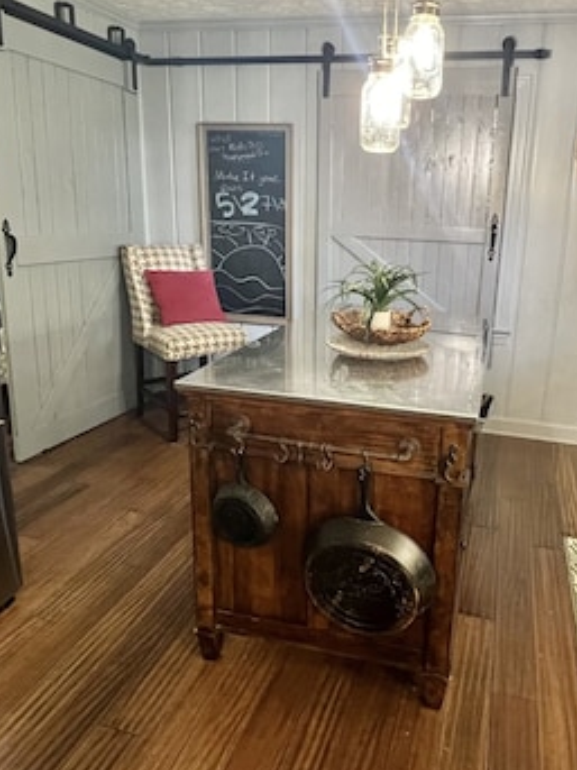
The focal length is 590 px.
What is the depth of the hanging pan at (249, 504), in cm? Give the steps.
Edges: (234, 452), (277, 528)
Actual span ≈ 24.4 cm
Apparent span = √((277 − 234)² + (528 − 452)²) = 87 px
Distance from the camera = focal length × actual span / apparent span = 590 × 24.4 / 87 = 165.5 cm
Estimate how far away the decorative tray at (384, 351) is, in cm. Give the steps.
Edges: (328, 347), (428, 352)
Actual span ≈ 32.7 cm
Apparent span = √((428 − 328)² + (352 − 347)²) = 100 px
Distance from the camera = focal length × actual span / apparent span = 590 × 32.7 / 100 = 192.9 cm
